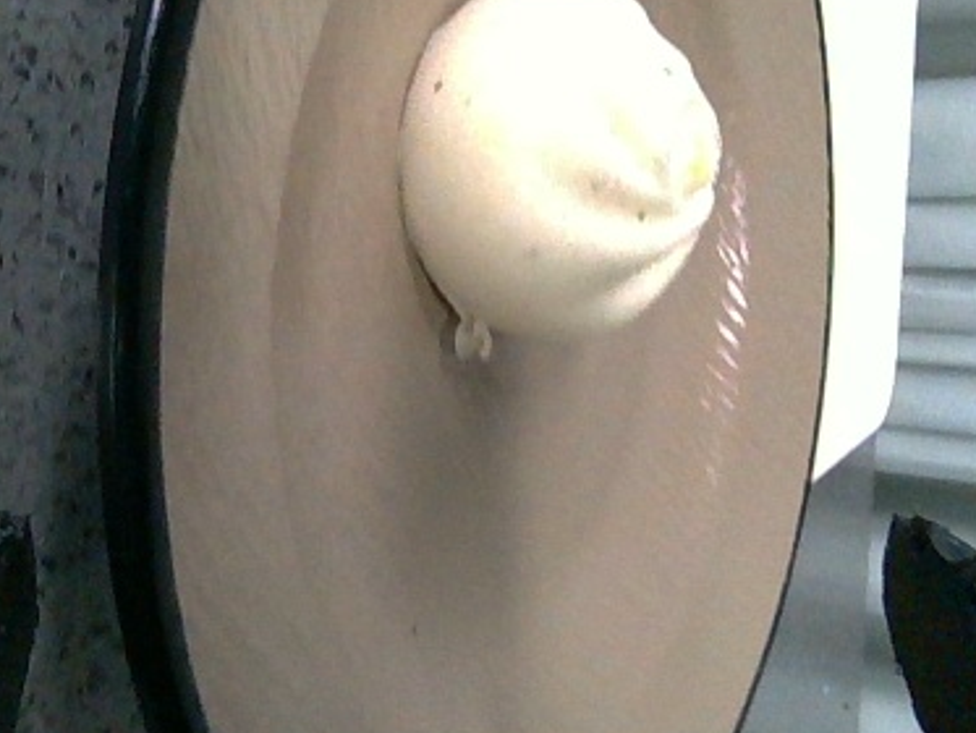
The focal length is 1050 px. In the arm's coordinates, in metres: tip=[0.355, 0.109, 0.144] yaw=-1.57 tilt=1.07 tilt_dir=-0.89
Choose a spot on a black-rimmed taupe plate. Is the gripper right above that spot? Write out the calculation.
Black-rimmed taupe plate: at (448, 608)
Spot straight below the gripper: (270, 527)
Offset right in the picture ≈ 0.069 m
Offset up in the picture ≈ -0.023 m
Picture right, in the arm's axes = (cos(yaw), sin(yaw)) = (cos(-1.57), sin(-1.57)) = (0.001, -1.000)
Picture up, in the arm's axes = (-sin(yaw), cos(yaw)) = (1.000, 0.001)
Move = offset right · picture right + offset up · picture up = 0.069 · (0.001, -1.000) + (-0.023) · (1.000, 0.001) = (-0.023, -0.069) m
New position = tip + move = (0.355, 0.109) + (-0.023, -0.069) = (0.332, 0.040) m
Length of the move = √((-0.023)² + (-0.069)²) = 0.073 m
Lined up (within 0.02 m)? 0.073 ≥ 0.02, so no
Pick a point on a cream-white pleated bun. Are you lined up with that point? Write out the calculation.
Cream-white pleated bun: at (558, 132)
Spot straight below the gripper: (270, 527)
Offset right in the picture ≈ 0.043 m
Offset up in the picture ≈ 0.050 m
Picture right, in the arm's axes = (cos(yaw), sin(yaw)) = (cos(-1.57), sin(-1.57)) = (0.001, -1.000)
Picture up, in the arm's axes = (-sin(yaw), cos(yaw)) = (1.000, 0.001)
Move = offset right · picture right + offset up · picture up = 0.043 · (0.001, -1.000) + 0.050 · (1.000, 0.001) = (0.050, -0.043) m
New position = tip + move = (0.355, 0.109) + (0.050, -0.043) = (0.405, 0.066) m
Length of the move = √(0.050² + (-0.043)²) = 0.066 m
Lined up (within 0.02 m)? 0.066 ≥ 0.02, so no
